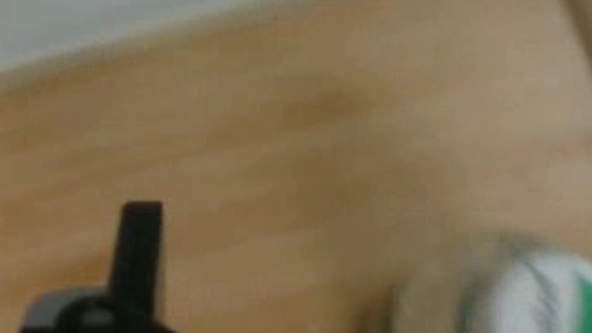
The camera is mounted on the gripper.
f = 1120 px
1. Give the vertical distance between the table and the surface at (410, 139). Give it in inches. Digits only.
0.0
